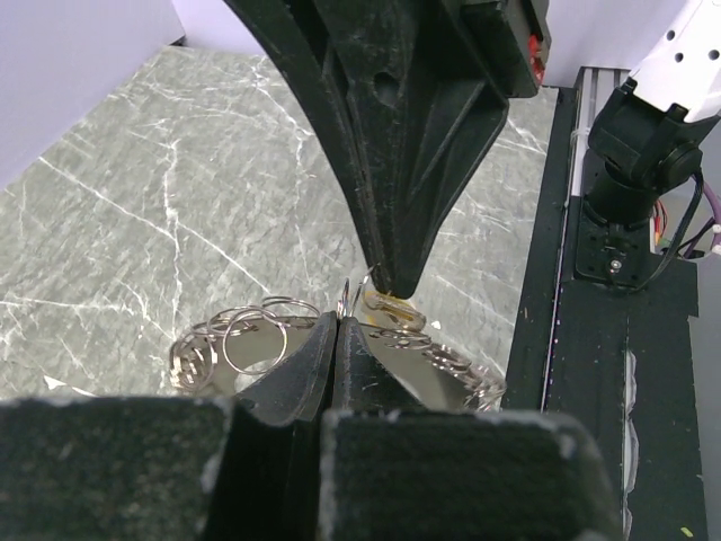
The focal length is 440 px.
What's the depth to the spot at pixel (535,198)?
Around 20.3 inches.
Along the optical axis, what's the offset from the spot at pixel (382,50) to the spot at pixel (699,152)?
That's about 10.4 inches.
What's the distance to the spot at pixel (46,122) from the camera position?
Depth: 25.9 inches.
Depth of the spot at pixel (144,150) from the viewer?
Estimated at 25.1 inches.
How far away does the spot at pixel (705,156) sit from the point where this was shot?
20.7 inches or so.
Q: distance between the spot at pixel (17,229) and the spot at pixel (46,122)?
Roughly 7.7 inches.
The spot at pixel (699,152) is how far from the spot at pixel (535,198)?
I'd say 6.6 inches.
